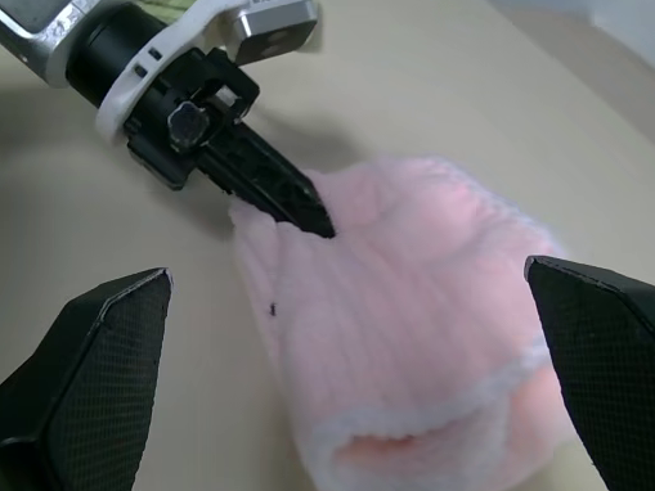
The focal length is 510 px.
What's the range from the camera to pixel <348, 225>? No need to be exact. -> 26 centimetres.
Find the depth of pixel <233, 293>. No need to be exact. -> 22 centimetres.
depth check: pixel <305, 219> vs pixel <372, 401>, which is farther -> Pixel <305, 219>.
